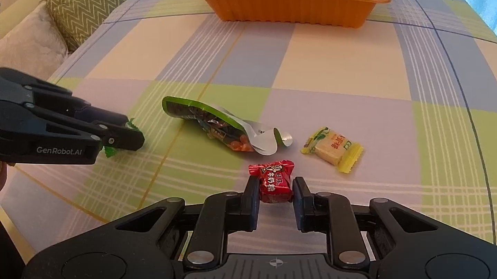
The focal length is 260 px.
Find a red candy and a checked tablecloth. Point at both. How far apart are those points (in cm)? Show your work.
Red candy: at (272, 181), depth ≈ 13.8 cm
Checked tablecloth: at (345, 75), depth ≈ 27.1 cm
Difference across the image ≈ 11.3 cm
Depth difference = 27.1 - 13.8 = 13.3 cm
Distance = sqrt(difference across the image^2 + depth difference^2) = sqrt(11.3^2 + 13.3^2) = 17.5 cm
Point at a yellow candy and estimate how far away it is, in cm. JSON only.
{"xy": [332, 147], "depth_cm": 19.7}
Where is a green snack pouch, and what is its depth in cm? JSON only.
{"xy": [225, 129], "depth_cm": 20.1}
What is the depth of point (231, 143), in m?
0.20
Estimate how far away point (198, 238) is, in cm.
6.4
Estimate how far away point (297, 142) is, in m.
0.22
